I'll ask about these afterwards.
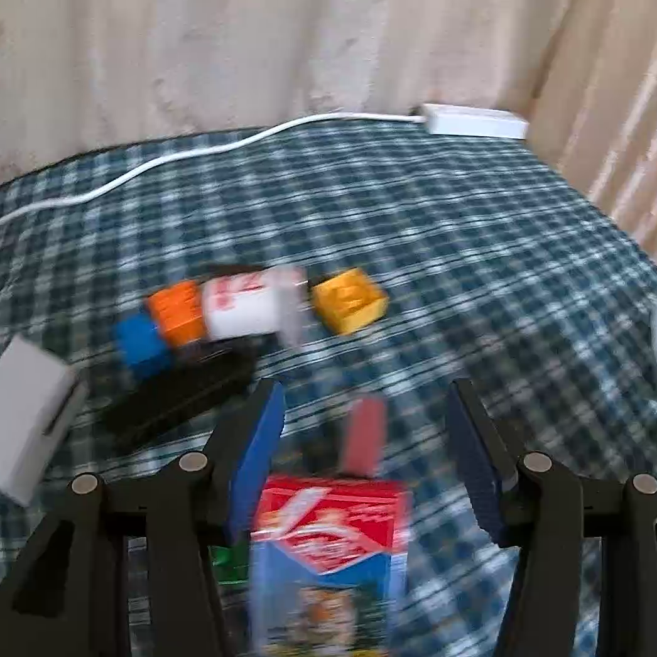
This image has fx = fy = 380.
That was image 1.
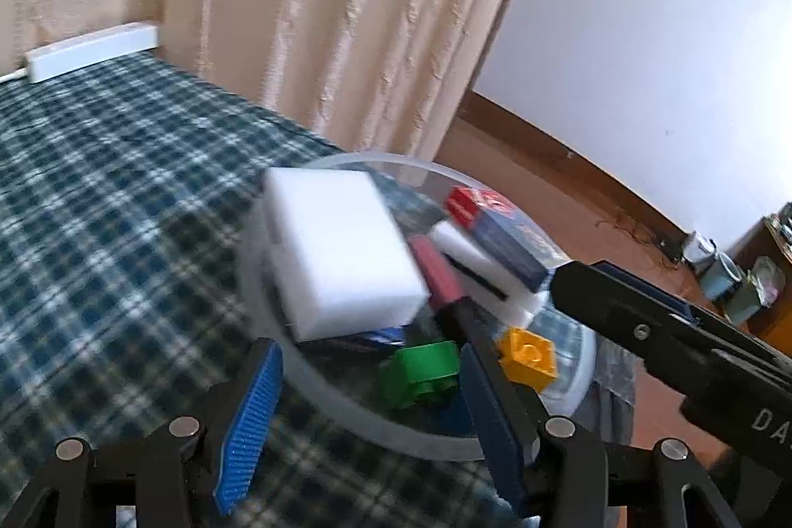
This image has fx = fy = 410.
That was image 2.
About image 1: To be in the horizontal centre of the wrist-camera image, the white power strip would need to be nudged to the left.
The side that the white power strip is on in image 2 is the left.
